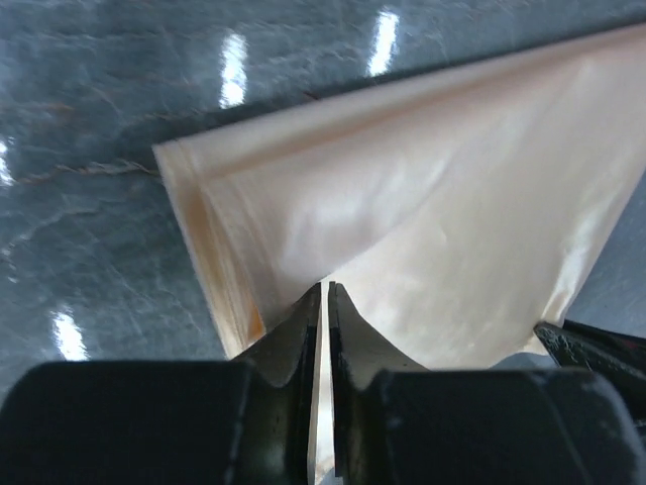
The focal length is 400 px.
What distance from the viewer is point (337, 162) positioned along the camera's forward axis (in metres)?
0.133

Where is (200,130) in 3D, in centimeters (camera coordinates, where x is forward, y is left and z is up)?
(11.3, 3.7, 3.3)

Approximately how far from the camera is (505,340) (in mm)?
303

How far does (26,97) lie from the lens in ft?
0.298

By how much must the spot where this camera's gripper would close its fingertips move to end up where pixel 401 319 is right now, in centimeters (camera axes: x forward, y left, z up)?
(6.7, -4.1, -2.3)

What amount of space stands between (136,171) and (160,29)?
1.50 inches

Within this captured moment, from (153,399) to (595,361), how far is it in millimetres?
329

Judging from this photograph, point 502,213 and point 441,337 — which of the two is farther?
point 441,337

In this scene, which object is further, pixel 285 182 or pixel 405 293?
pixel 405 293

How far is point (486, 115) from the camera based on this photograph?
0.153 meters

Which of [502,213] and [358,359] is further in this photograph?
[502,213]

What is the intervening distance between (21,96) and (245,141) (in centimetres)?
5.4

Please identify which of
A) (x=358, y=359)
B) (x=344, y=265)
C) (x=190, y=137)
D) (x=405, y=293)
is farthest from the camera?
(x=405, y=293)

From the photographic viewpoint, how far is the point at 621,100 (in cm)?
19.3

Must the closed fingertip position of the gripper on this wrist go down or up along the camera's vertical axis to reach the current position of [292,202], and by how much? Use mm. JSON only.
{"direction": "up", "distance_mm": 32}

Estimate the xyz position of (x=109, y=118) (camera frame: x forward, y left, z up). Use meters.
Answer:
(0.101, 0.057, 0.032)

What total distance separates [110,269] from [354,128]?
9.1 cm

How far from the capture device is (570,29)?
6.16 inches

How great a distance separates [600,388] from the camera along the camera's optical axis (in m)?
0.034

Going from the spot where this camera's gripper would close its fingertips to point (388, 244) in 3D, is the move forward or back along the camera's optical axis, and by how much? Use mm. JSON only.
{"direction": "forward", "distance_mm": 26}

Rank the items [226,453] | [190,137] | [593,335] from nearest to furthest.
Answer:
[226,453] → [190,137] → [593,335]

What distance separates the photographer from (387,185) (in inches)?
5.81

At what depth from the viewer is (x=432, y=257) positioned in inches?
7.72

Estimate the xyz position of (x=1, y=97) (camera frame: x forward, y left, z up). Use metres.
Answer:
(0.089, 0.074, 0.033)

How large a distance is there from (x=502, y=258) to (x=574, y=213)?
0.189ft

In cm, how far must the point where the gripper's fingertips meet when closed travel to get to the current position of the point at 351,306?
3.1
